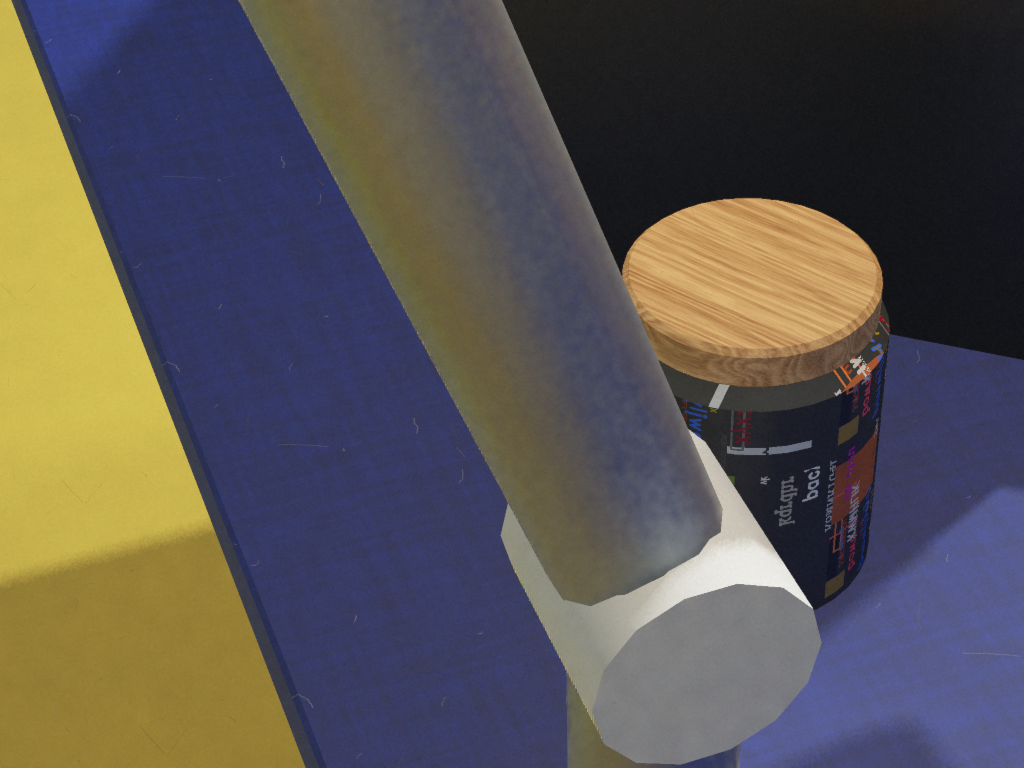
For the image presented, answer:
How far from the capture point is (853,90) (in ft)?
2.706

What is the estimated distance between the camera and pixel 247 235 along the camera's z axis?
945mm

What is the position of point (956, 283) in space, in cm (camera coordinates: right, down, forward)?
(16.3, -3.7, 86.2)

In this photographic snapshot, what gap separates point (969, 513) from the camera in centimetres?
81.1

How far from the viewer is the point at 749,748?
2.405ft

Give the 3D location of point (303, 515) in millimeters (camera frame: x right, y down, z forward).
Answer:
(-73, 46, 819)

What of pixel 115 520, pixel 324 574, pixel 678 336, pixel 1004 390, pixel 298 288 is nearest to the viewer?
pixel 678 336

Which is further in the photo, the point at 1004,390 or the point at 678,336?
the point at 1004,390

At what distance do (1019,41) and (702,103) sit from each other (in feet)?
0.389

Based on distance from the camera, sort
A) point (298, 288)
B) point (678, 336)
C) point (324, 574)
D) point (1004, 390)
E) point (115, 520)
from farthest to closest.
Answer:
point (115, 520)
point (298, 288)
point (1004, 390)
point (324, 574)
point (678, 336)

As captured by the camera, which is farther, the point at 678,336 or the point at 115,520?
the point at 115,520

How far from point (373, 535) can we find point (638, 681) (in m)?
0.281

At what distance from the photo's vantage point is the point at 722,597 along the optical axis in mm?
533

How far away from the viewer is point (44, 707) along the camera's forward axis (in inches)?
64.33

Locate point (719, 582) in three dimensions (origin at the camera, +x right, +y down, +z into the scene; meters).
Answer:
(0.047, 0.045, 0.532)

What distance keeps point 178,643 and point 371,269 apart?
807mm

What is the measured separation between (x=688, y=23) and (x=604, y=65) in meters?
0.039

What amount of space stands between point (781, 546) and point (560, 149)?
0.302m

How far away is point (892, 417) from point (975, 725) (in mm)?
148

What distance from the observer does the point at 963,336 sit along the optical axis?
876 millimetres

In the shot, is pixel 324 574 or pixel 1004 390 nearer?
pixel 324 574

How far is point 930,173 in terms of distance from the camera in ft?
2.742

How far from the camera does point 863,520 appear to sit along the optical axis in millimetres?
766
